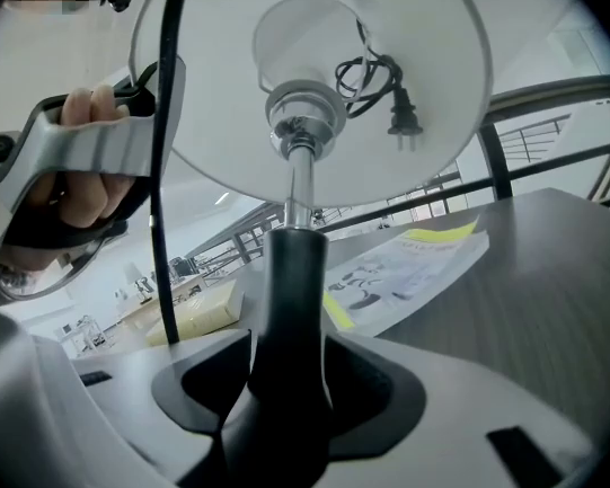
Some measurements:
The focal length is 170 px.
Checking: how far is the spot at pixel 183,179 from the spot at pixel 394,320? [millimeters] 4991 mm
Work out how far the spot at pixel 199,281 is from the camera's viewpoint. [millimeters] 1393 mm
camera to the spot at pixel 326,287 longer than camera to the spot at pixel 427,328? Yes
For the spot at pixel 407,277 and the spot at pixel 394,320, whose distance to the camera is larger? The spot at pixel 407,277
